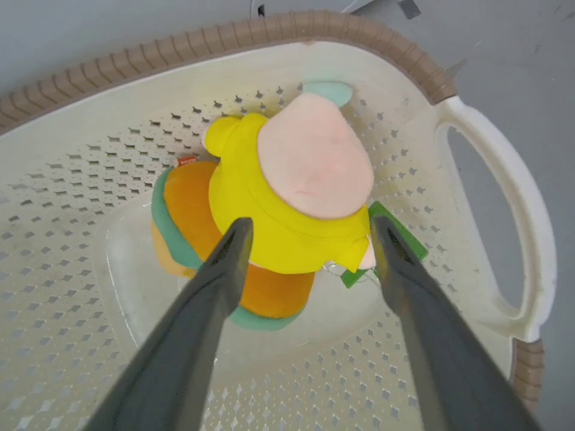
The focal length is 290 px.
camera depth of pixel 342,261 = 18 centimetres.
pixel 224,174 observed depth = 18 centimetres.
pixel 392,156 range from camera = 17 centimetres.
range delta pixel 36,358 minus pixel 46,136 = 4 centimetres.
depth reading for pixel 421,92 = 13 centimetres.
